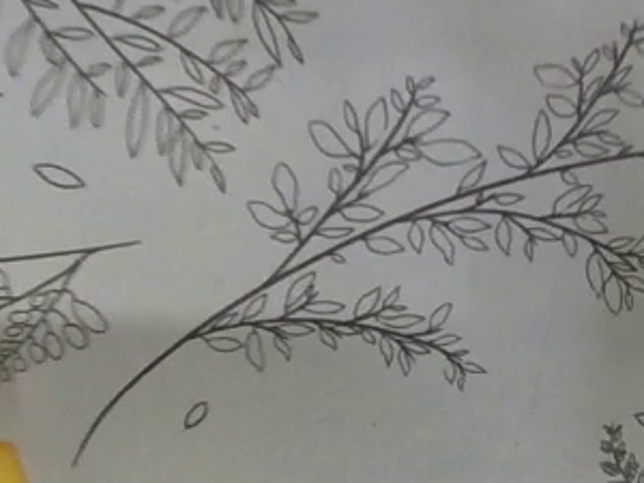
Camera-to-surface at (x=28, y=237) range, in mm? 106 millimetres
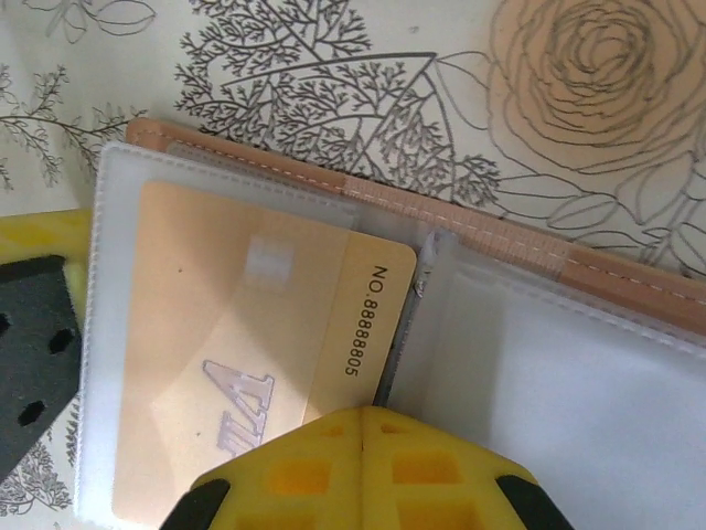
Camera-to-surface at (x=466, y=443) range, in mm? 73 millimetres
